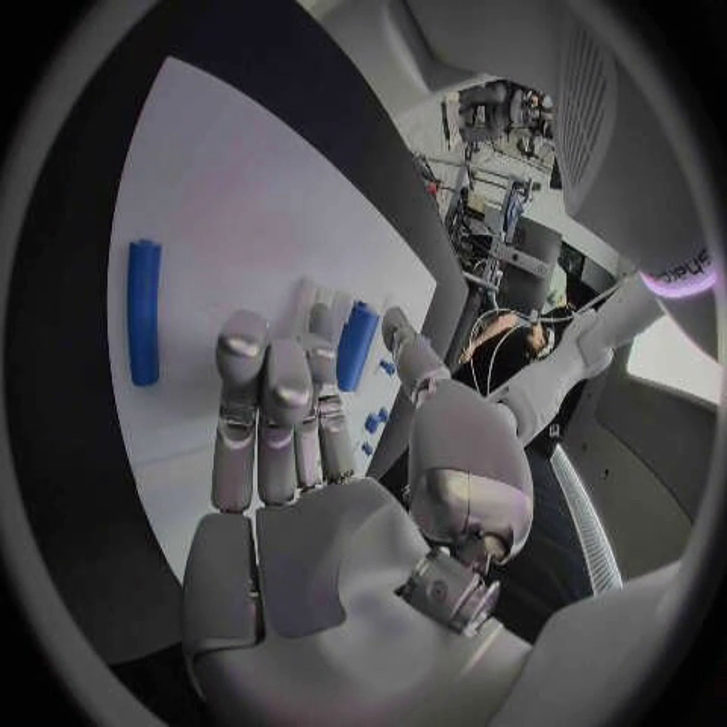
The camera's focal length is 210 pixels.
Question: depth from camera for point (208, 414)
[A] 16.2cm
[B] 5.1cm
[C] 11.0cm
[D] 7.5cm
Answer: C

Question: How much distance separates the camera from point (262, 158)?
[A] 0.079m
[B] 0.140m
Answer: A

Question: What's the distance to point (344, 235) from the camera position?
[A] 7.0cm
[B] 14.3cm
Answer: B

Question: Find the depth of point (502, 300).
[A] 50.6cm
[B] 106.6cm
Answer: B

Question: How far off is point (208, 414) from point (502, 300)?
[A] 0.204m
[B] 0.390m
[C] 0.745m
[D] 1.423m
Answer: D

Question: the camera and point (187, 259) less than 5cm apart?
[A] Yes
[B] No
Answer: B

